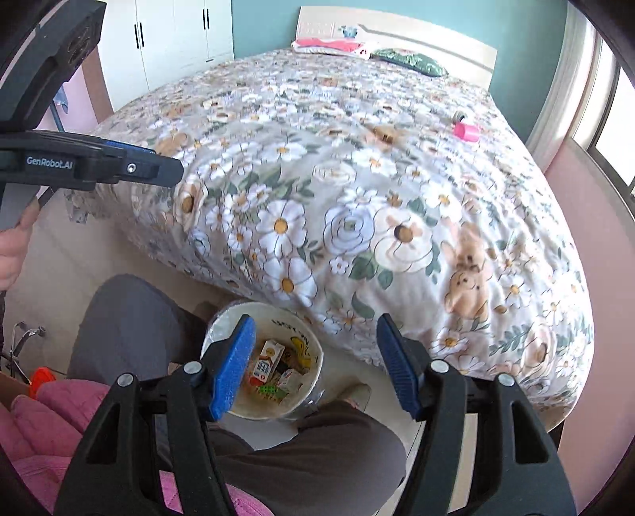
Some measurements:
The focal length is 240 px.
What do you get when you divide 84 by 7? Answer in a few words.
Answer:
It equals twelve.
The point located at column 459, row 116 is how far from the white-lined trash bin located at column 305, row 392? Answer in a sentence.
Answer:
As the crow flies, the white-lined trash bin located at column 305, row 392 to the point located at column 459, row 116 is 87.2cm.
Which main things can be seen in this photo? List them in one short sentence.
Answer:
There is a bed with a flowery cover, pillows, white cupboards, a bin with rubbish in it, a window and a gripper held by a person.
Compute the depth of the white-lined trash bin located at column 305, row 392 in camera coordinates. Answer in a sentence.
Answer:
The camera sees the white-lined trash bin located at column 305, row 392 at a depth of 41.1cm.
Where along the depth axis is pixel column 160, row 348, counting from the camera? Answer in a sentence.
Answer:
In camera coordinates, pixel column 160, row 348 has a depth of 39.4cm.
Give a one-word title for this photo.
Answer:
Bedroom
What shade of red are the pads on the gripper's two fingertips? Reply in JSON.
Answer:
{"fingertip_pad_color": "blue", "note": "The pads are blue, not red."}
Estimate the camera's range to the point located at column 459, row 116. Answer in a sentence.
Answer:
Measured from the camera, the point located at column 459, row 116 is 57.7cm away.
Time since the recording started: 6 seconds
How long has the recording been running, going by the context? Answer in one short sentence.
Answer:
The recording has been running for 6 seconds.
